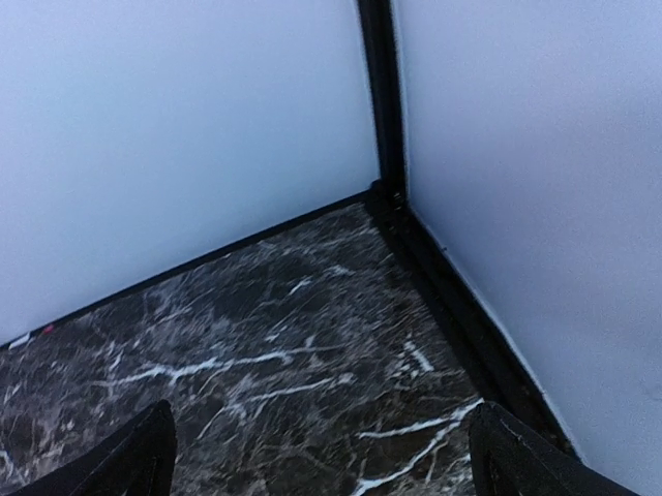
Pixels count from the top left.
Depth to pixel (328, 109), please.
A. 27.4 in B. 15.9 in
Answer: B
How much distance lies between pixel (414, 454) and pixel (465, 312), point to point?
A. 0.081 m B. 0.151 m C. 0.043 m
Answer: B
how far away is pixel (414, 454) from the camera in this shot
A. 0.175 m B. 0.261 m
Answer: B
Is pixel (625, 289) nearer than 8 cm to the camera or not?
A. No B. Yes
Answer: A
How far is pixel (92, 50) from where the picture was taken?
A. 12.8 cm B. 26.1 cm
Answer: B
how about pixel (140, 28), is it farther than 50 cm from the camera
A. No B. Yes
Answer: A
